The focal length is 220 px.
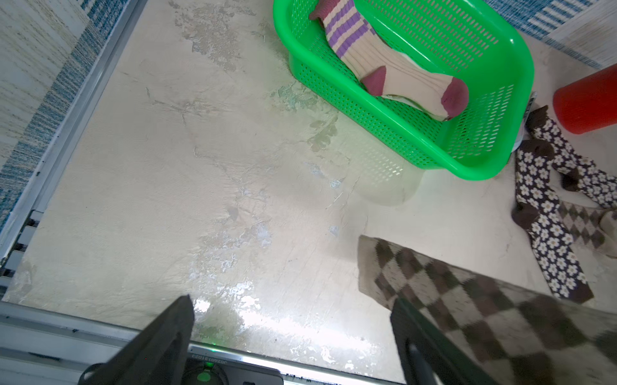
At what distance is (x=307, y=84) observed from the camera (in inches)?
13.67

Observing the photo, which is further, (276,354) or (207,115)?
(207,115)

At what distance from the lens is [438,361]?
0.214 feet

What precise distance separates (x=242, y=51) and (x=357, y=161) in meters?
0.25

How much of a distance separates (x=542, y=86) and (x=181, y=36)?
0.73m

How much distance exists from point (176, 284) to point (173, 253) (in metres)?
0.04

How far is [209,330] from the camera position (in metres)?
0.28

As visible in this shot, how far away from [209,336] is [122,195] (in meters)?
0.21

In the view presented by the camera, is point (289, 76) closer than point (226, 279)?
No

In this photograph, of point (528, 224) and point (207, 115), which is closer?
point (207, 115)

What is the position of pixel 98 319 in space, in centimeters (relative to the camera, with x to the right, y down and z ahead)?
(-24.3, 15.0, 26.1)

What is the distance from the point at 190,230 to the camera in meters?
0.29

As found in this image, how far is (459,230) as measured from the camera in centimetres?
37.3

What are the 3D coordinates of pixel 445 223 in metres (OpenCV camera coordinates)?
(0.252, 0.058, 0.370)

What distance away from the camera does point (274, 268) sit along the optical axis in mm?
308

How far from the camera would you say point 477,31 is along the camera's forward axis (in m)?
0.35

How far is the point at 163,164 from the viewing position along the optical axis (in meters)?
0.30

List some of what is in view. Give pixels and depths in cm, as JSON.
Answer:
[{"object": "green basket", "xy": [520, 67], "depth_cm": 34.3}]
